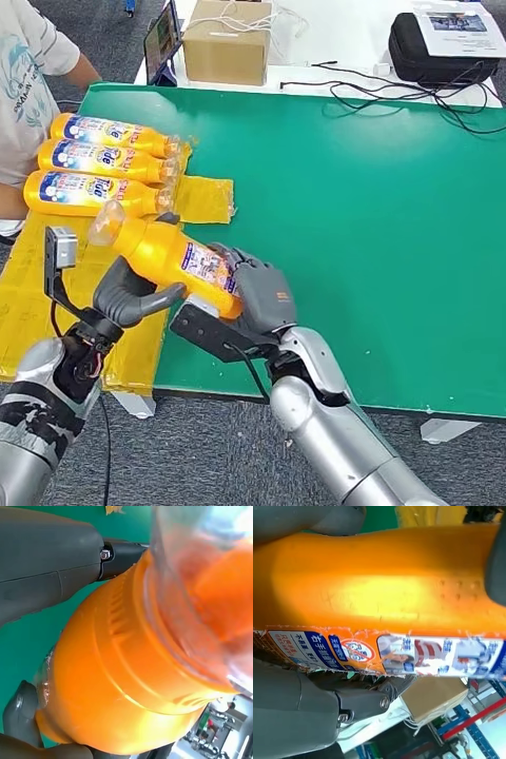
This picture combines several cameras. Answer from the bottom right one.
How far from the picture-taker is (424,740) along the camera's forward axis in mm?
1779

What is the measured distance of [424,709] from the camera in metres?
0.735

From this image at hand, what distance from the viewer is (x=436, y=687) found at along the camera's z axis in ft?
2.472

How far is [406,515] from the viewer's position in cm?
28.3

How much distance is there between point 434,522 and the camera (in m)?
0.304

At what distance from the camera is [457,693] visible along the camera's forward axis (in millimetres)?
734
